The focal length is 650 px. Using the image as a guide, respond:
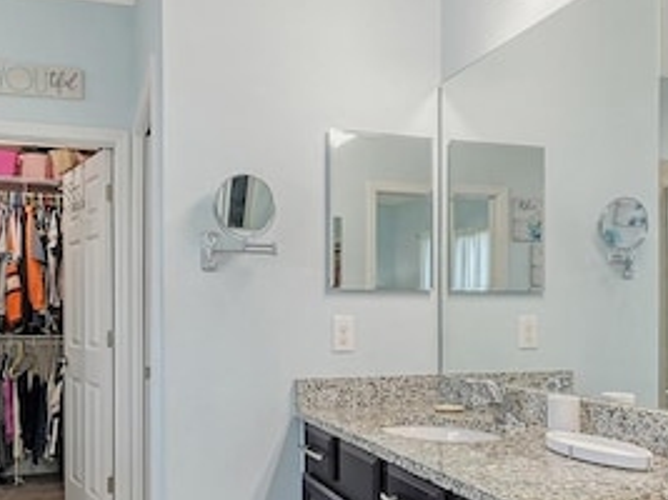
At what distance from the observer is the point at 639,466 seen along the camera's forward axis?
1.40 m

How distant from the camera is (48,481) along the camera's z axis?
4.33 metres

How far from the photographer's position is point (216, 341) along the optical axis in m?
2.09

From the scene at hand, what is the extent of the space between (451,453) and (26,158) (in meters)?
3.86

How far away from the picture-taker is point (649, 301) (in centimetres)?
168

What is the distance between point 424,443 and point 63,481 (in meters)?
3.22

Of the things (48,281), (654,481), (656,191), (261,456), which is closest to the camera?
(654,481)

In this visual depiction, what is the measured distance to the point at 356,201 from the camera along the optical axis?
2.35 metres

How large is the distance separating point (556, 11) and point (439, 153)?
62cm

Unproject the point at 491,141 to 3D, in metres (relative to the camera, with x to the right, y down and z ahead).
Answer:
(0.51, -0.35, 2.31)

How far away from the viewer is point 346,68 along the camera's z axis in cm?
238

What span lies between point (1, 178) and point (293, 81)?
9.34 ft

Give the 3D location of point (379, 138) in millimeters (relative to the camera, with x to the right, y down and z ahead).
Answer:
(144, -383, 2402)

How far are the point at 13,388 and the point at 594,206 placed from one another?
376 cm

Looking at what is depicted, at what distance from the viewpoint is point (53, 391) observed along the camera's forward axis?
4.18m

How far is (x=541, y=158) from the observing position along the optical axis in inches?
84.3

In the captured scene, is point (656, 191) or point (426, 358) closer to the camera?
point (656, 191)

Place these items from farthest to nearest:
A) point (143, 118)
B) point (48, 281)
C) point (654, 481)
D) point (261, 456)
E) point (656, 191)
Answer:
point (48, 281) → point (143, 118) → point (261, 456) → point (656, 191) → point (654, 481)

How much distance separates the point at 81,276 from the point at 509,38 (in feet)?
7.98

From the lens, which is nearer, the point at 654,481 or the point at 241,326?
the point at 654,481

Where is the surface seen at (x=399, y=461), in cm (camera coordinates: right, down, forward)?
(15, 50, 150)

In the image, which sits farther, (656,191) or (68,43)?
(68,43)

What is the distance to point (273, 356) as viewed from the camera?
7.09 ft
